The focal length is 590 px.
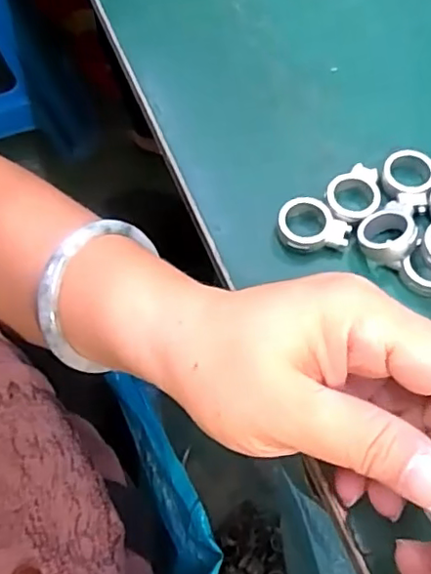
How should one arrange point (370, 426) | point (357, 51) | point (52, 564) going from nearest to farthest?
point (370, 426), point (52, 564), point (357, 51)

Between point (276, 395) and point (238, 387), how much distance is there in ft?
0.04

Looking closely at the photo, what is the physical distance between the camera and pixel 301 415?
0.18 meters

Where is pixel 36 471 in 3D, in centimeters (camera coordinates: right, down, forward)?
(-6.8, 7.0, 22.7)

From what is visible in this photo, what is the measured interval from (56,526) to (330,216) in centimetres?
17.5

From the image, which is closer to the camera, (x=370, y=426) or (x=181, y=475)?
(x=370, y=426)

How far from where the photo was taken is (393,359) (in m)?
0.18

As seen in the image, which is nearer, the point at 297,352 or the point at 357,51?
the point at 297,352

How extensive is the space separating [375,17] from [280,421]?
0.27 meters

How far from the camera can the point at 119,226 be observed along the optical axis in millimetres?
262

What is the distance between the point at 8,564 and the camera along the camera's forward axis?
0.20m

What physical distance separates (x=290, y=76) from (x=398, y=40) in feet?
0.23

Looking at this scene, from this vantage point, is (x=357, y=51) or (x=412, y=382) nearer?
(x=412, y=382)

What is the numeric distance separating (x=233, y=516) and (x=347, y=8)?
66.8cm

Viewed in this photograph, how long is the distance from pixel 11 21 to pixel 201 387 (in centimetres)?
90.1

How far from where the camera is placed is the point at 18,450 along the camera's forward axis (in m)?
0.22

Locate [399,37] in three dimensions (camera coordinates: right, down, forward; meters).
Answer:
(0.107, -0.145, 0.332)

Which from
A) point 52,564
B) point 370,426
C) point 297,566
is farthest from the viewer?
point 297,566

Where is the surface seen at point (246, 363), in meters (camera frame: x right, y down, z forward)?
(0.010, 0.024, 0.186)

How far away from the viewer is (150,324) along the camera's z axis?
213mm

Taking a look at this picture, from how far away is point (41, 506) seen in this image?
223mm

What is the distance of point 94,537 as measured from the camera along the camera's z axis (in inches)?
9.59

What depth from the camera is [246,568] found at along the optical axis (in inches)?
30.92
